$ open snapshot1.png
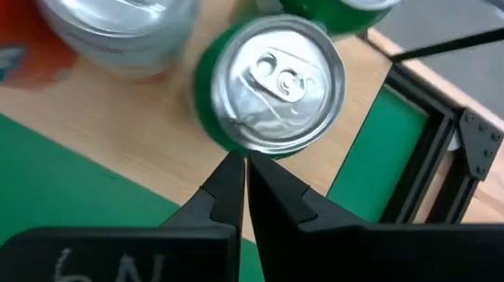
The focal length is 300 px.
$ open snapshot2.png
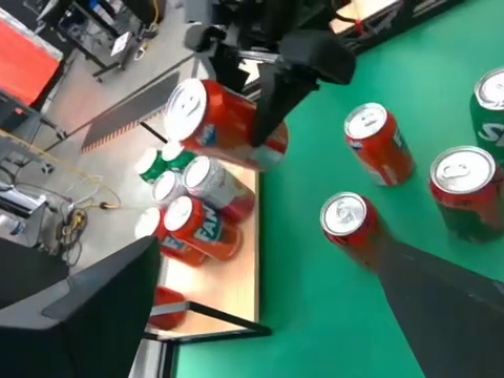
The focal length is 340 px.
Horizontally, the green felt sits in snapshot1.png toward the right.
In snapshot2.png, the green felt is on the right.
